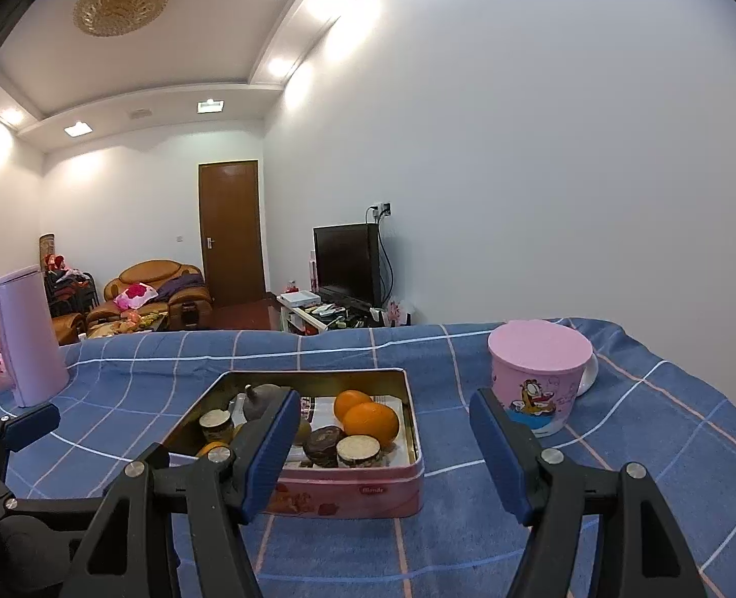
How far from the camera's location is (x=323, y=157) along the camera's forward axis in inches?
91.81

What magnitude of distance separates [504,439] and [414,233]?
1.501 m

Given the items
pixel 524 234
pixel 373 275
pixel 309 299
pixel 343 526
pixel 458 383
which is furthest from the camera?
pixel 309 299

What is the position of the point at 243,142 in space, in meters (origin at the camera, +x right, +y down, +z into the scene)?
(-1.860, -2.314, 3.942)

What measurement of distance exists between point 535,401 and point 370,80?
204.9 centimetres

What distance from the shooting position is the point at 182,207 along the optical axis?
3.639 m

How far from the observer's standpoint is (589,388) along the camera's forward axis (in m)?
0.263

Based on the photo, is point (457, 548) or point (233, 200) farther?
point (233, 200)

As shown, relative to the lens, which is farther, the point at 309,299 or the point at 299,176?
the point at 299,176

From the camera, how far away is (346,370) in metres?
0.316

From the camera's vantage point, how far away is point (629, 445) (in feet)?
0.565

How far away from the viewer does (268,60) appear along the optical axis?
247.9cm

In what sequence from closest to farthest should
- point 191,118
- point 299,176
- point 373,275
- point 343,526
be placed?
point 343,526, point 373,275, point 299,176, point 191,118

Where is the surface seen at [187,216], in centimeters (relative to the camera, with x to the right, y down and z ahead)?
(-250.4, -116.3, 369.4)

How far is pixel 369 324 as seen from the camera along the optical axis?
60.53 inches

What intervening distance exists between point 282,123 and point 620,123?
3.523 meters

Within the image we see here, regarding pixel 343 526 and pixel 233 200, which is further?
pixel 233 200

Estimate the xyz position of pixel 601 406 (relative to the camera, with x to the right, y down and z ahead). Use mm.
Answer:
(230, 105, 230)

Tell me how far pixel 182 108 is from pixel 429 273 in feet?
12.841

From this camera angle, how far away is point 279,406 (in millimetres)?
100

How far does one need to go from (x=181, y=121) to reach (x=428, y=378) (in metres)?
4.850

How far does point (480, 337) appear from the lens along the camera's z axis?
1.170ft

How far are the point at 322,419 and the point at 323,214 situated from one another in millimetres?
2310
